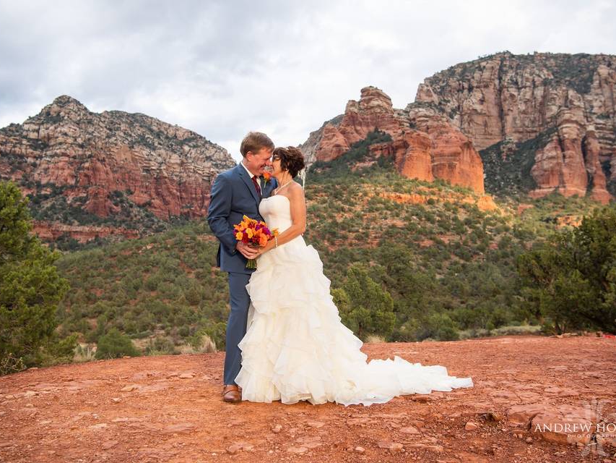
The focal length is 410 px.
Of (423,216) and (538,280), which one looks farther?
(423,216)

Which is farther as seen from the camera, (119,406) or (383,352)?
(383,352)

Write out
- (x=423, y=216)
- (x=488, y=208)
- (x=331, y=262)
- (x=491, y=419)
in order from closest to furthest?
(x=491, y=419) < (x=331, y=262) < (x=423, y=216) < (x=488, y=208)

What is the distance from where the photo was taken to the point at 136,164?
66330 millimetres

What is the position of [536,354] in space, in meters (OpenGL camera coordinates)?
(3.21, -1.71, -5.70)

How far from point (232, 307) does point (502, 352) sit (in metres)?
4.37

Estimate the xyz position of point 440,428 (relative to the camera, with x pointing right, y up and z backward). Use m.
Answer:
(0.92, -1.36, -2.81)

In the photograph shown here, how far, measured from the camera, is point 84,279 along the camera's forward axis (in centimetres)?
2494

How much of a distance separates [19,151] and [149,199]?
723 inches

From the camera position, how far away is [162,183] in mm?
69670

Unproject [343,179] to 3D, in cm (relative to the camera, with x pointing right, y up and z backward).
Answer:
(387, 570, -4458)

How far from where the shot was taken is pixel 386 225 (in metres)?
33.9

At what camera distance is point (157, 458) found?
244 centimetres

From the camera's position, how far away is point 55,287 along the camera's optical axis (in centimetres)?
847

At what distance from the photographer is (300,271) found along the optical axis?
12.7 ft

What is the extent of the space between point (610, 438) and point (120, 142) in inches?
2864

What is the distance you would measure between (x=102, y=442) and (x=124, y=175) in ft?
218

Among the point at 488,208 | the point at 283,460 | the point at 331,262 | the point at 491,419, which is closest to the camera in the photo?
the point at 283,460

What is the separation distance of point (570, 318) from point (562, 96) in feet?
245

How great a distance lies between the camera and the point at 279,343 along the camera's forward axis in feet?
12.2

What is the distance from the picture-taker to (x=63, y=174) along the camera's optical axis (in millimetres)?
56586

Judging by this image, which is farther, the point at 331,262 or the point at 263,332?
the point at 331,262

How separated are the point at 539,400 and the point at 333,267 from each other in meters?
22.0
